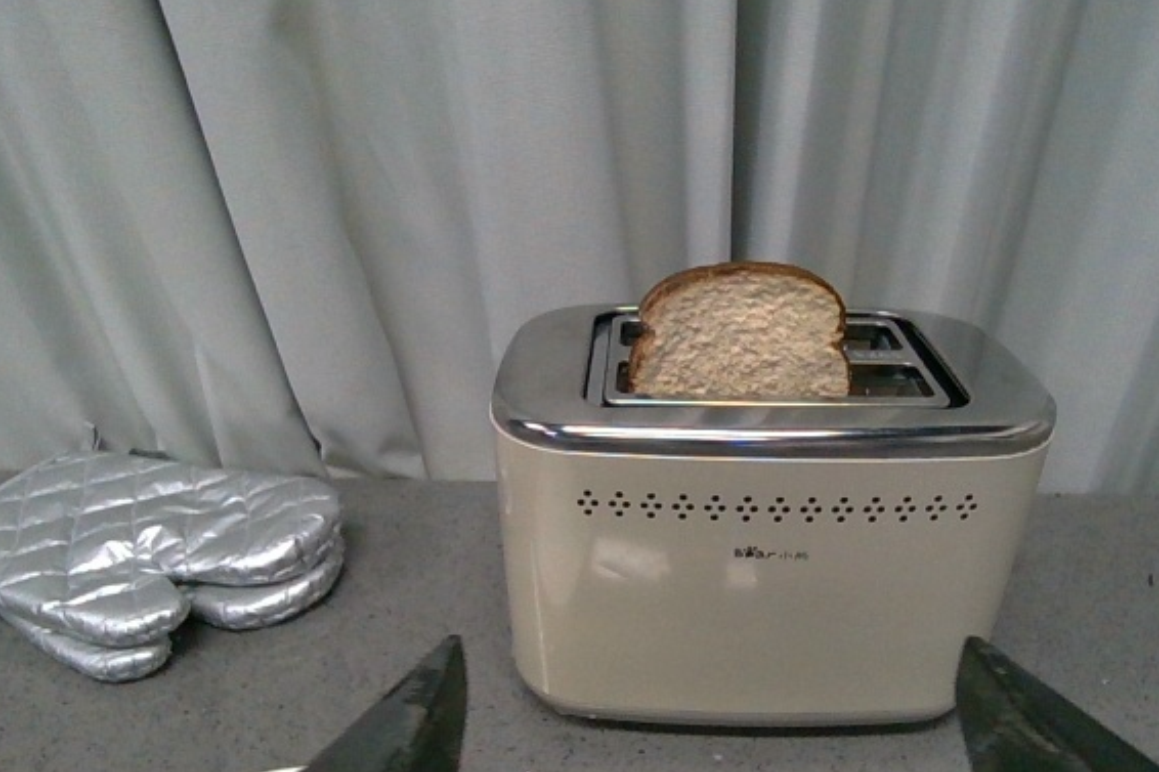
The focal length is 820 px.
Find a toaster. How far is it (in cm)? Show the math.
Position in the image: (725, 562)
Opposite edges: (500, 512), (1024, 522)
Size in the image = √((1024 - 500)² + (522 - 512)²) = 524 px
Physical size ≈ 23.3 cm
Distance = focal length · physical size / size in the image = 820 · 23.3 / 524 = 36.5 cm
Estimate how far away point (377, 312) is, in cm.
59.4
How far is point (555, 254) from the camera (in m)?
0.545
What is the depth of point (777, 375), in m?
0.363
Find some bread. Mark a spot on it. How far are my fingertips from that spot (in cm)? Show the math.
Where the fingertips would meet: pixel (693, 657), depth ≈ 10.0 cm
Bread: pixel (732, 330), depth ≈ 36.0 cm
Ahead = object depth - fingertip depth = 36.0 - 10.0 = 26.0 cm
Right of the fingertips ≈ 3.7 cm
Down from the fingertips ≈ -8.6 cm
Total distance = √(ahead² + right² + down²) = √(26.0² + 3.7² + (-8.6)²) = 27.6 cm
